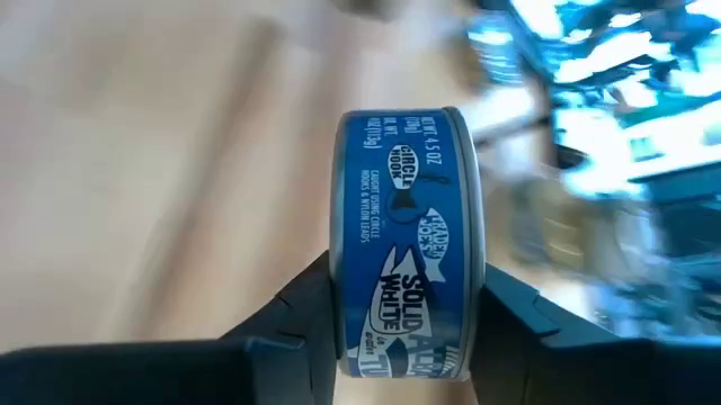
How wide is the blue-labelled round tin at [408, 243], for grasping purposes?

3cm

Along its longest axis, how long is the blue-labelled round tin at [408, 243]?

7cm

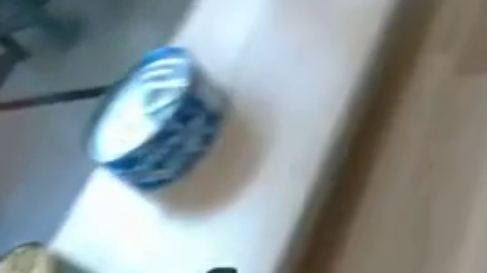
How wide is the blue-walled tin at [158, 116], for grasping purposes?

8cm

